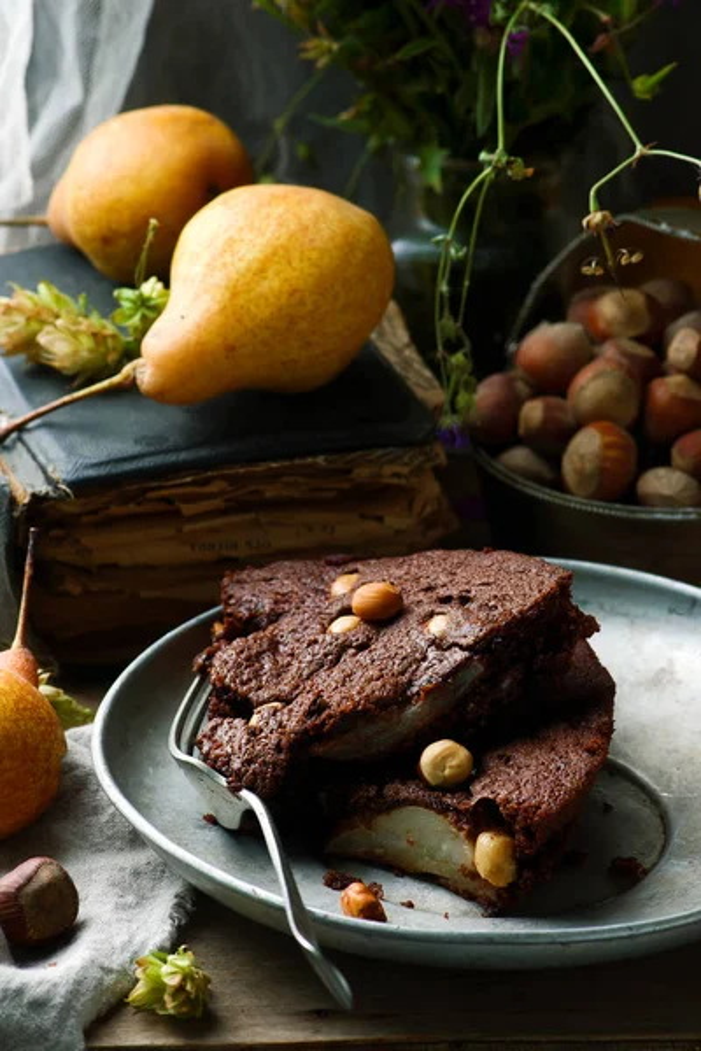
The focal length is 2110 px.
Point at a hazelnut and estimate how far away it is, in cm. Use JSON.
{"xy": [600, 461], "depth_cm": 69.5}
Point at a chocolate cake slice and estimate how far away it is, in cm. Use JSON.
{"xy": [374, 655], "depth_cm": 57.7}
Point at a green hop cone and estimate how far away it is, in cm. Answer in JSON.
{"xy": [83, 347], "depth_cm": 70.7}
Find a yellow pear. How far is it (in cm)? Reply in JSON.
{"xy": [267, 295], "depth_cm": 67.4}
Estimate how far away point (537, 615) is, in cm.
57.6
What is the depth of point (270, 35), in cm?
88.5
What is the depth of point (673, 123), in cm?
87.3
